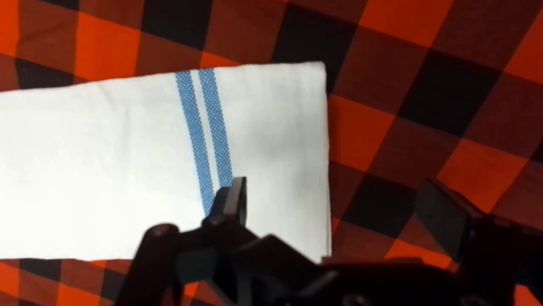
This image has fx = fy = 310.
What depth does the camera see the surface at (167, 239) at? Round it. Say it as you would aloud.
Ten centimetres
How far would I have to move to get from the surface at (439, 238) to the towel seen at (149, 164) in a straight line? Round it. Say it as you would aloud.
Eighteen centimetres
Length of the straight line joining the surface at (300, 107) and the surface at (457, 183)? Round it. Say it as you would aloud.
Eleven centimetres
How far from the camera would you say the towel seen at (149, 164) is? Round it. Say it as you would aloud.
Twenty-two centimetres
